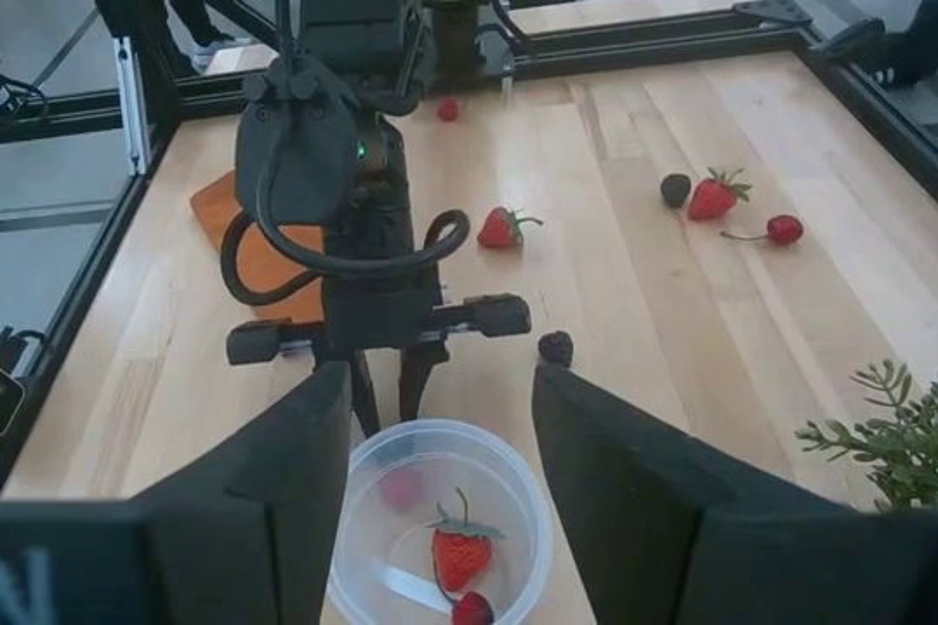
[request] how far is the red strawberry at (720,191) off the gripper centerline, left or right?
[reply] right: 254 mm
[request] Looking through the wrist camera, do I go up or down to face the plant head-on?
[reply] down
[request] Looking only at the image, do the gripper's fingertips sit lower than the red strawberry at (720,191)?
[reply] yes
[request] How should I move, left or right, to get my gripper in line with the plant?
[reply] right
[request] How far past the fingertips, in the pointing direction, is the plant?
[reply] about 71 mm
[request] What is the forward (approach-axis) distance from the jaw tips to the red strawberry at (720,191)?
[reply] about 361 mm
